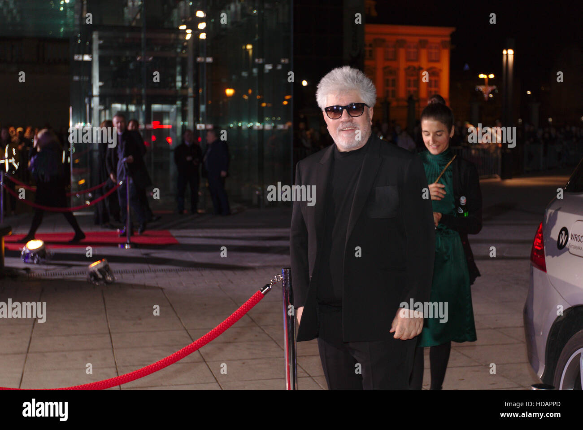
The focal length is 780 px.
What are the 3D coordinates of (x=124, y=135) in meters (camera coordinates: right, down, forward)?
(-2.77, -1.32, 12.99)

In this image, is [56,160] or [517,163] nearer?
[56,160]

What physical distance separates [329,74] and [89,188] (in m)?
14.8

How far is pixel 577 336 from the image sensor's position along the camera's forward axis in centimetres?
386

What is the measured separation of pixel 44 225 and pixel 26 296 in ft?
23.6

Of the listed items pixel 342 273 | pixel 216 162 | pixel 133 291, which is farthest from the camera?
pixel 216 162

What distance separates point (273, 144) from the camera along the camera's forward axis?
18828mm

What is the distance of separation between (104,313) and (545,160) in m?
26.3

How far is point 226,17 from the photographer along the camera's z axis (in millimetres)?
18891

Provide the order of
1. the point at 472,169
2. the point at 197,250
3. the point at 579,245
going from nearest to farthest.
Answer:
1. the point at 579,245
2. the point at 472,169
3. the point at 197,250

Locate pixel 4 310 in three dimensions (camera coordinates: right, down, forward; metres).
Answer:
(-2.86, 0.95, 7.78)

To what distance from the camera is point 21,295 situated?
338 inches

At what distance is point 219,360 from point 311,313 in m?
2.93

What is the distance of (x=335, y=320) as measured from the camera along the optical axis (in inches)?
131

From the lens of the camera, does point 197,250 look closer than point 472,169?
No

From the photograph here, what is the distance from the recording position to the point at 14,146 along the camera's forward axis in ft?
58.2

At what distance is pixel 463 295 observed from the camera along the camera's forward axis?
15.1 feet

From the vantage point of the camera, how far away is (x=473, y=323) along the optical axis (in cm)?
468

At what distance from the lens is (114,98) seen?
17.6 meters

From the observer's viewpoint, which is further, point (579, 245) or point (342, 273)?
point (579, 245)

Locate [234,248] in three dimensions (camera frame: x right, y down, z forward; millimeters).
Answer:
(-887, 530, 12219)

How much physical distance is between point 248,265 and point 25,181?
1514cm

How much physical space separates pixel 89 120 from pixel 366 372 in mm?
15304
